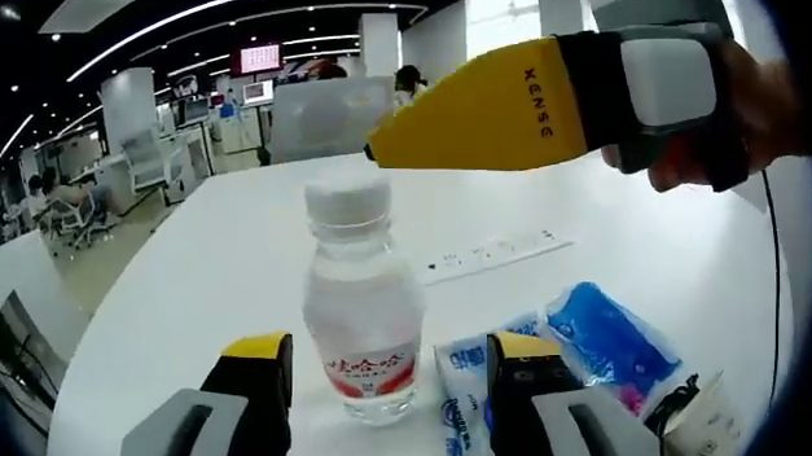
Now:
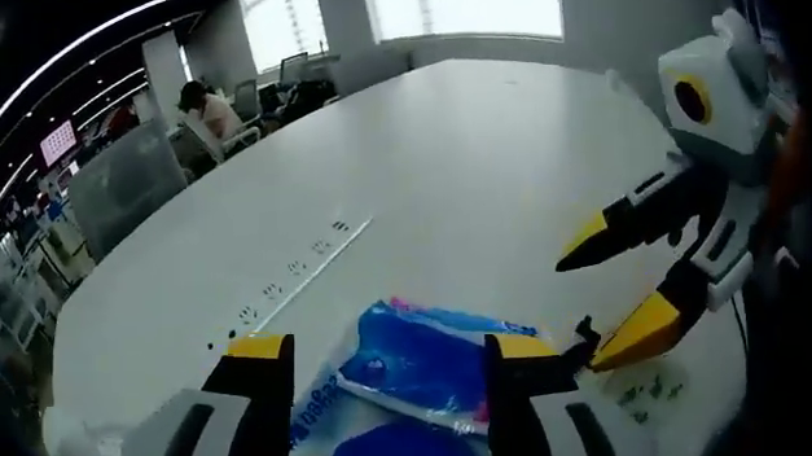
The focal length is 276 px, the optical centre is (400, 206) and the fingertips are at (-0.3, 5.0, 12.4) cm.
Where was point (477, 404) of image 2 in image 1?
[626, 383]
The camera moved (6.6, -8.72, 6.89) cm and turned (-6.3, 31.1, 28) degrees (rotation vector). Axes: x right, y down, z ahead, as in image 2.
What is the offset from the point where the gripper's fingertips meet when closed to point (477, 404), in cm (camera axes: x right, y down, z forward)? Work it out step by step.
Same point in image 1: (626, 383)
Lens distortion: too large to triangulate
Depth ~ 14.4 cm
Right of the camera ~ 5.1 cm
Down from the camera ~ 13.2 cm
From the fingertips = (right, down, depth) - fingertips = (5.1, 13.2, 14.4) - (-0.3, 5.0, 12.4) = (5.4, 8.2, 2.0) cm
Would closing now pinch that exact spot? no
